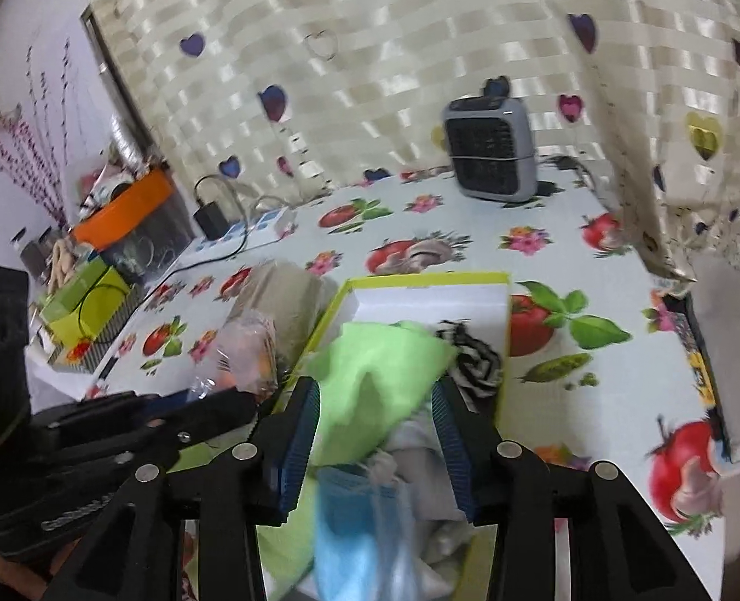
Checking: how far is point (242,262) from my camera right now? approx. 530 mm
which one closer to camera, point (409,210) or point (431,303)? point (431,303)
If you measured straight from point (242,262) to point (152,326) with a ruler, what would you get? approx. 198 mm
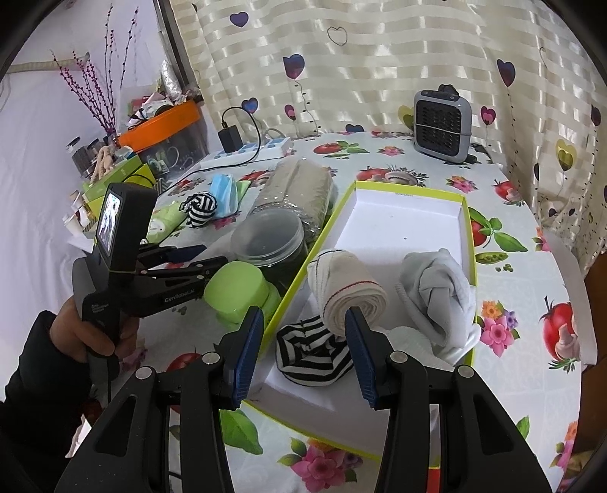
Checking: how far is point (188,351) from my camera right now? approx. 207 mm
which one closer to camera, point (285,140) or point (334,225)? point (334,225)
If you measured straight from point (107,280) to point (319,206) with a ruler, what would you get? approx. 222 mm
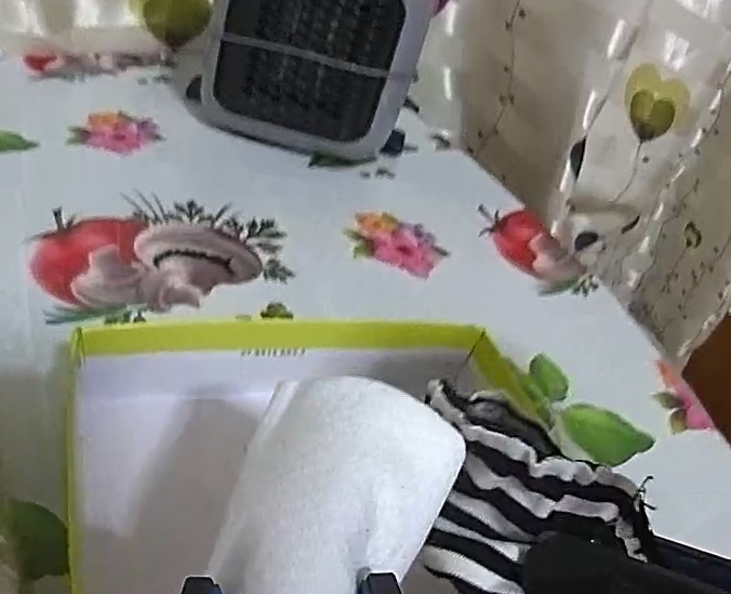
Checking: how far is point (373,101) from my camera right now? approx. 369 mm
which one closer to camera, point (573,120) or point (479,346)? point (479,346)
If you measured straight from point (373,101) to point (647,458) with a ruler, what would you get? approx. 236 mm
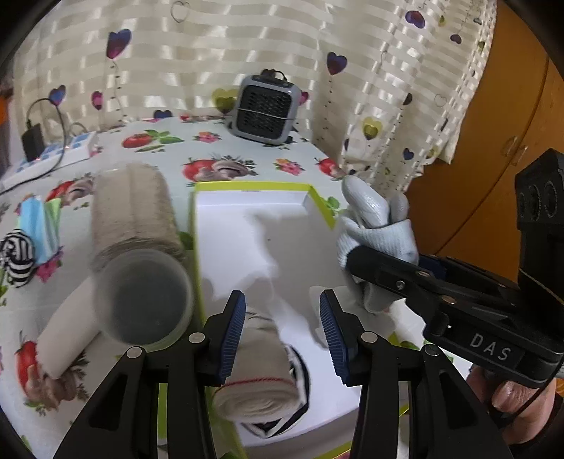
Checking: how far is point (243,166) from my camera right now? approx. 330 mm
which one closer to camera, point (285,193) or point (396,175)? point (285,193)
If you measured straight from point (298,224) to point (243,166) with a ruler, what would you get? approx. 139 mm
